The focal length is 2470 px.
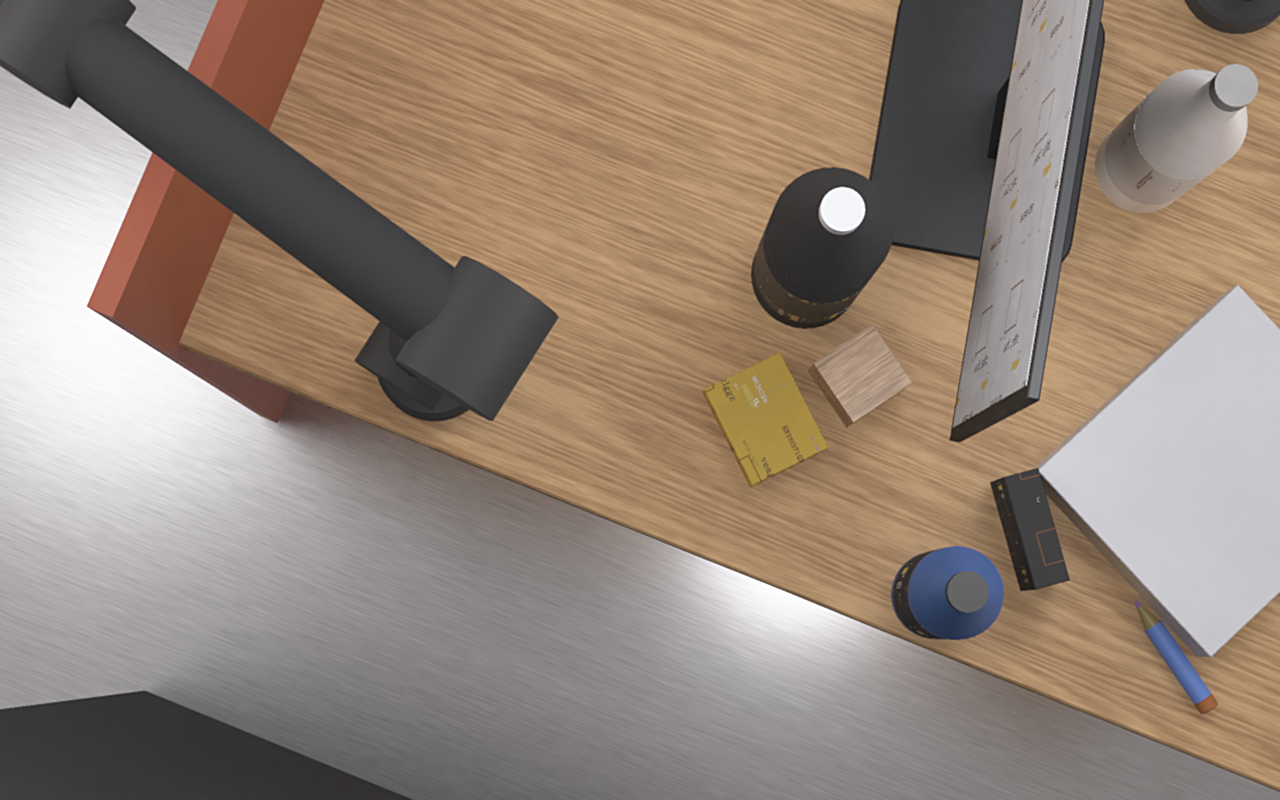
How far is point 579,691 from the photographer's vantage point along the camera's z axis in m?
2.594

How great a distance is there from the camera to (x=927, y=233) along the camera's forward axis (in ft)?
6.516

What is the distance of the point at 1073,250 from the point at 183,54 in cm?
109.5

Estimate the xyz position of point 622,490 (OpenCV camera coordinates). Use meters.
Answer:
(-0.014, 0.072, 1.973)

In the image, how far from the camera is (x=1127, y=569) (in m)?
1.932

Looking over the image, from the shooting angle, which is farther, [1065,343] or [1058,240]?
[1065,343]

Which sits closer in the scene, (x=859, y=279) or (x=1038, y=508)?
(x=859, y=279)

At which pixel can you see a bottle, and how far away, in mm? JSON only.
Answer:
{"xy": [821, 247], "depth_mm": 1719}

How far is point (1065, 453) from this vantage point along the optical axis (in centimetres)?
193.3

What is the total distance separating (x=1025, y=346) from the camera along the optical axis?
1.540 m

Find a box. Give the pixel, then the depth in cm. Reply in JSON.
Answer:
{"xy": [1029, 530], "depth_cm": 190.5}

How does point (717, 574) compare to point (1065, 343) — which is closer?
point (1065, 343)

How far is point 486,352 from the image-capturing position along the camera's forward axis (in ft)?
4.767

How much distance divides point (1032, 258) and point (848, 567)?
0.460 m

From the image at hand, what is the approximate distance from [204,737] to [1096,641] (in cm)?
88.6

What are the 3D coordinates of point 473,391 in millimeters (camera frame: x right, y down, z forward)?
(-98, -5, 1453)

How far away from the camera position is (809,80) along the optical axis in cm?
200.6

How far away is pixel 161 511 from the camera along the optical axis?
8.547ft

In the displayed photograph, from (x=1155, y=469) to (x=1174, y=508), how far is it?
34 millimetres
